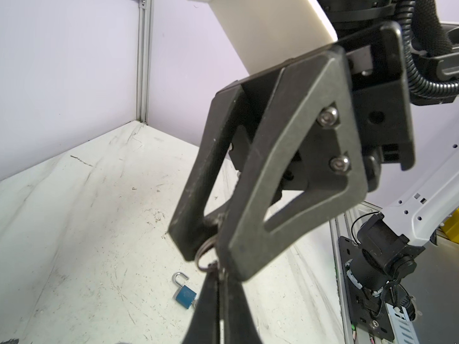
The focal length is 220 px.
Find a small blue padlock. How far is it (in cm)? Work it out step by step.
Position in the image: (185, 296)
Opposite edges: (175, 273), (190, 306)
Apparent size = √((190 - 175)² + (306 - 273)²) = 36 px
Actual size ≈ 5.6 cm
Distance from the camera = focal length × actual size / apparent size = 220 × 5.6 / 36 = 34.2 cm
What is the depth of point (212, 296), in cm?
7.3
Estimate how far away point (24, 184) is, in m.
0.451
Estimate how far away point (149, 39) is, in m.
0.716
